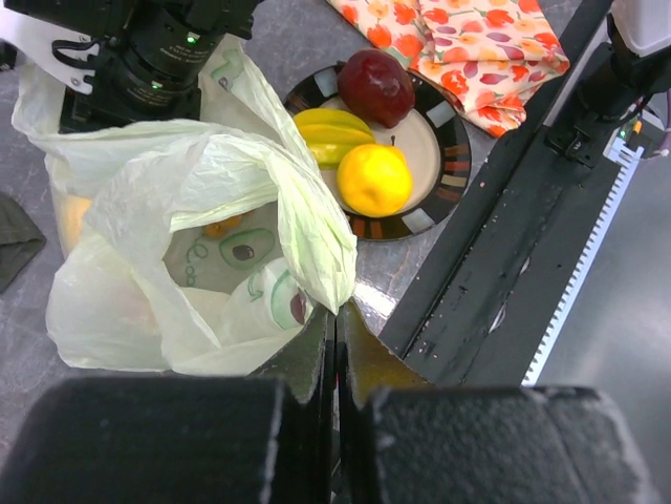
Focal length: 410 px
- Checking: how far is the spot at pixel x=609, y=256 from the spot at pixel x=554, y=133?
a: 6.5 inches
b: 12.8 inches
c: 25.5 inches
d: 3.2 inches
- a
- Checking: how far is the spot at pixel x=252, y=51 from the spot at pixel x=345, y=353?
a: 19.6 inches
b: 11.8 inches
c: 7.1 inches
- a
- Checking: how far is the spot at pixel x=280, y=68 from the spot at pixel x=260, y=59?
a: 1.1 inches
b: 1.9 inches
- a
